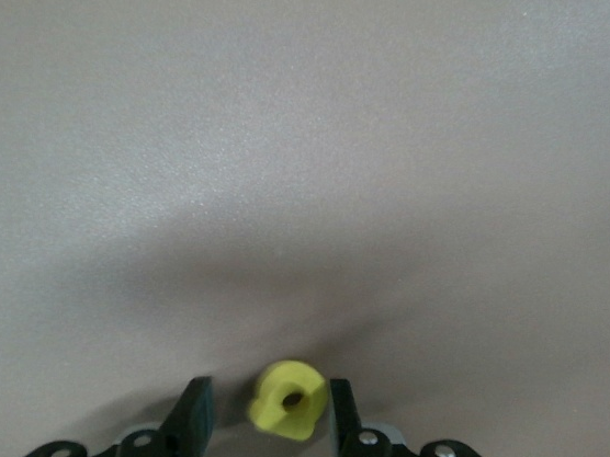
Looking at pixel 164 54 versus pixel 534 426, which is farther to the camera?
pixel 534 426

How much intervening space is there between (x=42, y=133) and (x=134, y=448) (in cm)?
10.8

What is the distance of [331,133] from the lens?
6.30 inches

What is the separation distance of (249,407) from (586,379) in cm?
14.0

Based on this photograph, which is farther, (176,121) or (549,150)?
(549,150)

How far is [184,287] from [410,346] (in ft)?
0.293

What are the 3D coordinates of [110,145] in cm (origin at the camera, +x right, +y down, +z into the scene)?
(-6.8, -2.9, 14.8)

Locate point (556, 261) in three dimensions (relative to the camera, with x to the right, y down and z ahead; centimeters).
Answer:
(10.3, 1.4, 17.4)

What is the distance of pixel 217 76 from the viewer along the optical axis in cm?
15.3

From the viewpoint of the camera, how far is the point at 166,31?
151mm

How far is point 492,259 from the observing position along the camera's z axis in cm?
17.0

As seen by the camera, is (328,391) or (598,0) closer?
(328,391)

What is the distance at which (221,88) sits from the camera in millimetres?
154

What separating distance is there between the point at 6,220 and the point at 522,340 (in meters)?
0.199

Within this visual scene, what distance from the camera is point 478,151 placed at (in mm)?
169

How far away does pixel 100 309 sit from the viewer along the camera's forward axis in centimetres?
14.8

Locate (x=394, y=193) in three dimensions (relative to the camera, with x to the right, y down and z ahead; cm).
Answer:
(3.4, -1.3, 16.4)

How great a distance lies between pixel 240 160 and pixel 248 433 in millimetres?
102

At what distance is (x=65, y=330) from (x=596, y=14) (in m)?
0.238

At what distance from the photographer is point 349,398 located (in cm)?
14.1

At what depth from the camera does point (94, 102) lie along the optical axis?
0.482 feet
